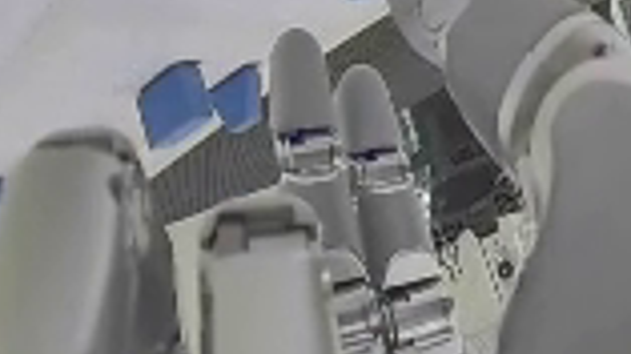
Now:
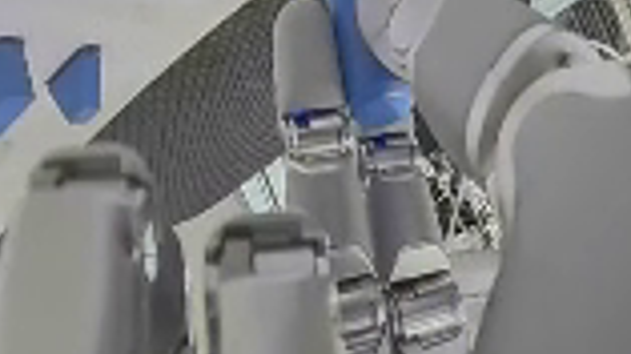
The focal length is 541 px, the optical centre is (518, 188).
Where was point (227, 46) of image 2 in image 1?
[353, 51]
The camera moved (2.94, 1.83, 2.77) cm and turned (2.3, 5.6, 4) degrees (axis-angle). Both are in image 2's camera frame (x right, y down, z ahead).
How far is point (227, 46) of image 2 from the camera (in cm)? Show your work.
In image 1: (353, 51)
Lens distortion: too large to triangulate
Depth by eye ≈ 26.4 cm
